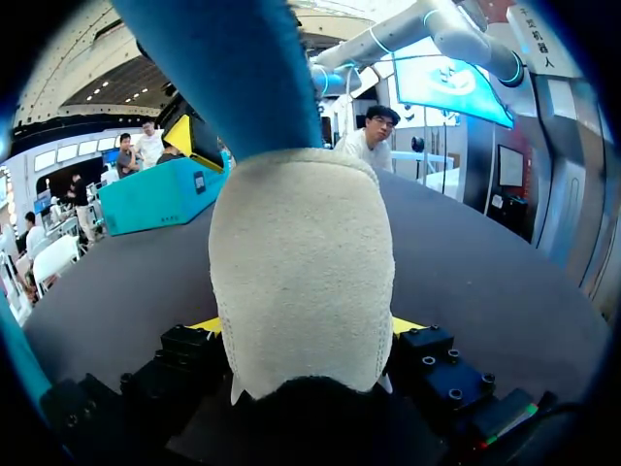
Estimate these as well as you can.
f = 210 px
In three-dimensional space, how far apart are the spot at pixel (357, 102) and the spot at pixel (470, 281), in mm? approx. 6270 millimetres
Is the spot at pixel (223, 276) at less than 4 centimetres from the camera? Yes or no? no
